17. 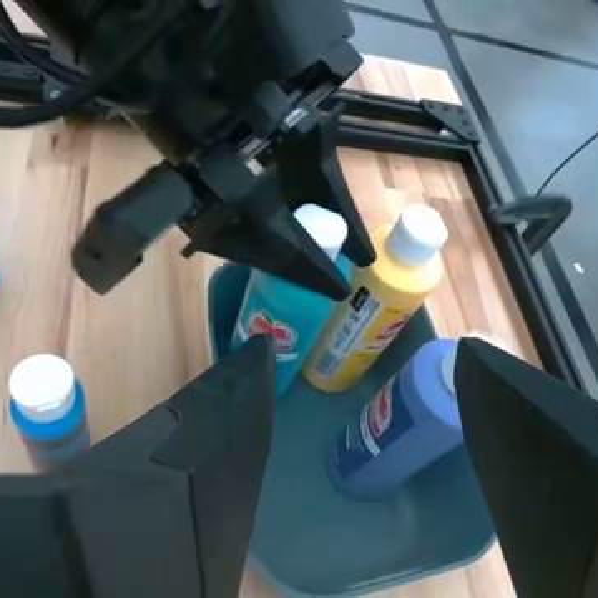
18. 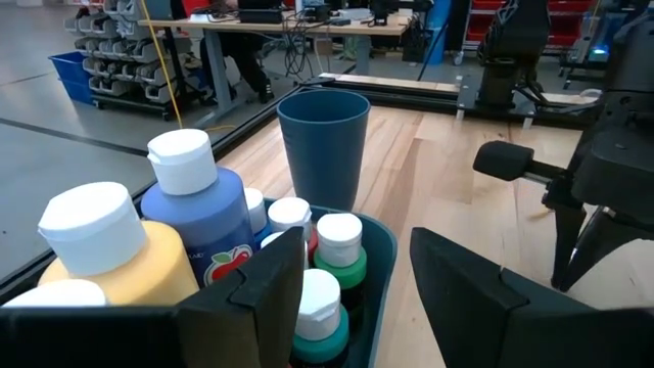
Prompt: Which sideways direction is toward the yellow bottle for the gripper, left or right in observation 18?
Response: left

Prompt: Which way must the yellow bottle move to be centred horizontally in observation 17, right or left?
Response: left

